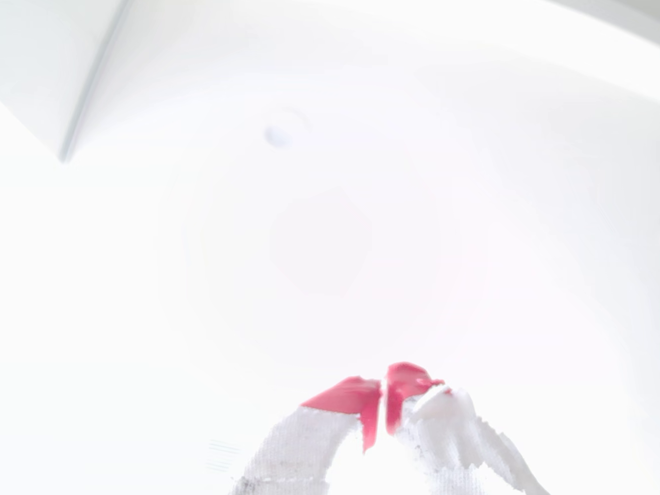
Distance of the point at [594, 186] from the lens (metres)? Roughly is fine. I'd estimate 0.26 metres.
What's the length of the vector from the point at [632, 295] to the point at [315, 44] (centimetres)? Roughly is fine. approx 19 centimetres
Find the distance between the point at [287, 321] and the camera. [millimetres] Roughly 240 millimetres from the viewpoint.
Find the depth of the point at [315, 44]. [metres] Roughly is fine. The point at [315, 44] sits about 0.27 metres away.
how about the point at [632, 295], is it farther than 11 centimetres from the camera Yep
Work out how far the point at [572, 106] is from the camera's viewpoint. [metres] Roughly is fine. It's roughly 0.27 metres from the lens.
